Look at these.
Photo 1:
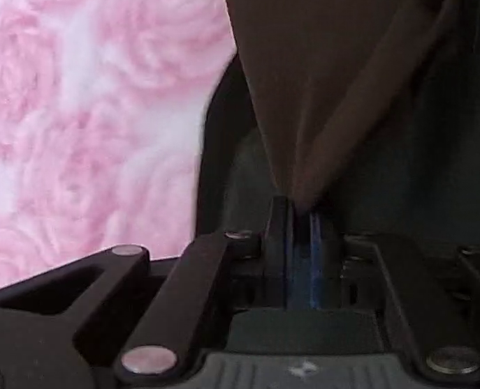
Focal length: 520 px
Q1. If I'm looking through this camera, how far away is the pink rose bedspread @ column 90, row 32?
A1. 35 centimeters

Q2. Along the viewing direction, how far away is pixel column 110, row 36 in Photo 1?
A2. 34 centimeters

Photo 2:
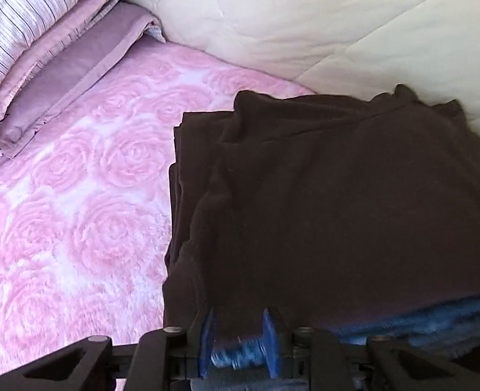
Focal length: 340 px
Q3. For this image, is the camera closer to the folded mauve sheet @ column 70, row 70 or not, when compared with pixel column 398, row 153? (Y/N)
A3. N

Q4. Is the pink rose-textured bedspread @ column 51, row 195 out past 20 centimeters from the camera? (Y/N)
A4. Y

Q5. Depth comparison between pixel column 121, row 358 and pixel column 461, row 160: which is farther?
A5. pixel column 461, row 160

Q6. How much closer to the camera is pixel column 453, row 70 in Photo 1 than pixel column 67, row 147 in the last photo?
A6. 35 centimeters

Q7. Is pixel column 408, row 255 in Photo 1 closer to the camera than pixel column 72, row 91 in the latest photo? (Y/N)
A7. Y

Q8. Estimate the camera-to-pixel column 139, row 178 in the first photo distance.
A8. 32 centimeters

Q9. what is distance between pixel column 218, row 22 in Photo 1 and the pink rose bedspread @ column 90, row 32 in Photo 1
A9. 12 centimeters

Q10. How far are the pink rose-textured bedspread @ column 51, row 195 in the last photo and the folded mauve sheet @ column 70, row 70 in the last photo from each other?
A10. 30 centimeters

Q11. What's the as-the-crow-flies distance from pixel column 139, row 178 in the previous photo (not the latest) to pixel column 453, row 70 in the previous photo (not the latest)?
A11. 19 centimeters

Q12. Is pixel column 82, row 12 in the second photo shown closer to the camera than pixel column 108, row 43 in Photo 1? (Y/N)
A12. N

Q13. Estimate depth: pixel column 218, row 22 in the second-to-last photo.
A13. 29 centimeters

